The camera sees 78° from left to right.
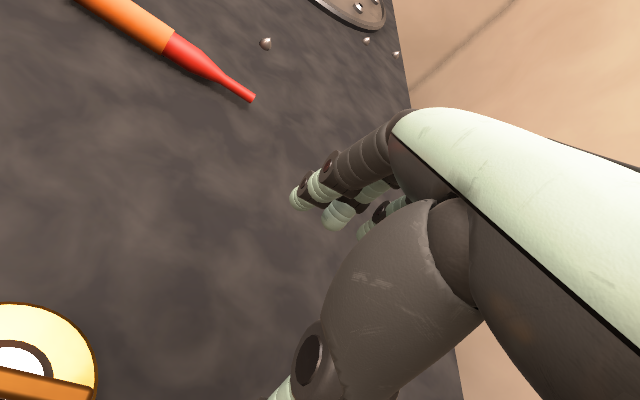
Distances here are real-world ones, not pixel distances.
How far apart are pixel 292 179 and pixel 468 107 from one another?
1593mm

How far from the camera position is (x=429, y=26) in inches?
77.05

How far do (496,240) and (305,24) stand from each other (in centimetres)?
57.3

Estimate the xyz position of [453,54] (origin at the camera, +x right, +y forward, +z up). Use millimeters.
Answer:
(690, 2048, 752)

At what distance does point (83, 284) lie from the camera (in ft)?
0.697

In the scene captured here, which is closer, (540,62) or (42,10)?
(42,10)

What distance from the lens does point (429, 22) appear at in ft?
6.374

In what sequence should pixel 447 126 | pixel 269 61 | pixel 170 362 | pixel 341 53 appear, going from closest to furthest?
pixel 447 126, pixel 170 362, pixel 269 61, pixel 341 53

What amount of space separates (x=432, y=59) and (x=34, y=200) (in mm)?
2143

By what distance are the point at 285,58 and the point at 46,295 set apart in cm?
37.2

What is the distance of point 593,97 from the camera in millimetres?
1280

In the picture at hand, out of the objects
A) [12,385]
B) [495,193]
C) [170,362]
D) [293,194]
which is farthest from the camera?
[170,362]

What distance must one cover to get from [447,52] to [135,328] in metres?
2.154

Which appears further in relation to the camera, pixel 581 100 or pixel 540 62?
pixel 540 62

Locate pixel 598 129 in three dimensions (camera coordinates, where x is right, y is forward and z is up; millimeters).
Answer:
(854, 1215, 216)

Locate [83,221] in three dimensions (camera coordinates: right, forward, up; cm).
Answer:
(-13.7, 22.9, -1.2)

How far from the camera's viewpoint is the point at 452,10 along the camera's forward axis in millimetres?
1895

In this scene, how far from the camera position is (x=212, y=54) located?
392 millimetres

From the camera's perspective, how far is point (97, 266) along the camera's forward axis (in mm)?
222

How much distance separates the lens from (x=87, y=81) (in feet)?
0.921

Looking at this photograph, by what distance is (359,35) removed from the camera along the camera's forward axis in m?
0.697

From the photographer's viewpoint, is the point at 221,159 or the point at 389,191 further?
the point at 389,191

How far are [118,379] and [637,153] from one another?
1.339m
